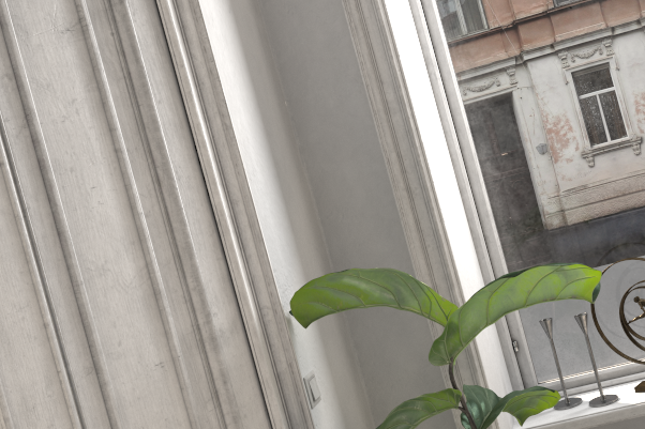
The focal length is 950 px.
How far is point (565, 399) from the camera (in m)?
3.052
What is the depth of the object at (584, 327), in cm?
302.6
